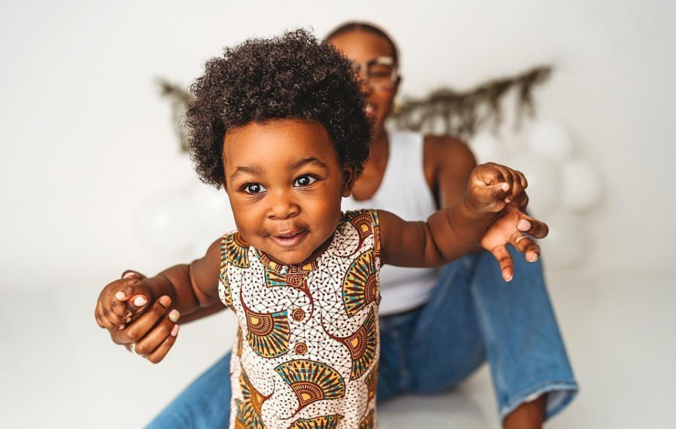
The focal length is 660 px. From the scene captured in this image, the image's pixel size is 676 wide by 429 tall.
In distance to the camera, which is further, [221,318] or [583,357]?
[221,318]

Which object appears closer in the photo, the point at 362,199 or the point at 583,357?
the point at 362,199

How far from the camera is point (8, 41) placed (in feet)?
9.31

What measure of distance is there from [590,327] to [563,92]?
1.03 metres

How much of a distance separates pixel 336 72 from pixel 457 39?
1890mm

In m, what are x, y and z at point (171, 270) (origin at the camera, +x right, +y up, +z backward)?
(-0.30, -0.10, -1.17)

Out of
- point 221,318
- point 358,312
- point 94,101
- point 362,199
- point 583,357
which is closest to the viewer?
point 358,312

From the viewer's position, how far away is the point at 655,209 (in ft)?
9.45

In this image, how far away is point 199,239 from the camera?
2.43 metres

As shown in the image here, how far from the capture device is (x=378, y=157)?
5.48 ft

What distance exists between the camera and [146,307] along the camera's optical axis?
1065 mm

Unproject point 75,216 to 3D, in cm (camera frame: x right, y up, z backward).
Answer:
(-124, -1, -309)

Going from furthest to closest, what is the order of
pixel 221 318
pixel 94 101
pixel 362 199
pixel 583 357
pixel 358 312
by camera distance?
1. pixel 94 101
2. pixel 221 318
3. pixel 583 357
4. pixel 362 199
5. pixel 358 312

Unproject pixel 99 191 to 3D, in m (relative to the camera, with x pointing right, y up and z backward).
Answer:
(-1.11, 0.11, -3.06)

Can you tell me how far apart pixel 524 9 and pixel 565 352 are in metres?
1.82

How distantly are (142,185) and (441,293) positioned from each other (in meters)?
1.91

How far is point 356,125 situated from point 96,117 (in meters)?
2.23

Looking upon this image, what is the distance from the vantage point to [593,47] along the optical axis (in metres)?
2.75

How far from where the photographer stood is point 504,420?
4.49 ft

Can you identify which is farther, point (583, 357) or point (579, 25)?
point (579, 25)

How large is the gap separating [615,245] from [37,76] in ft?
8.83

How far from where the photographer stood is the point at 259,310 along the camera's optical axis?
1.07 metres

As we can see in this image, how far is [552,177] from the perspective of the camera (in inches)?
95.9
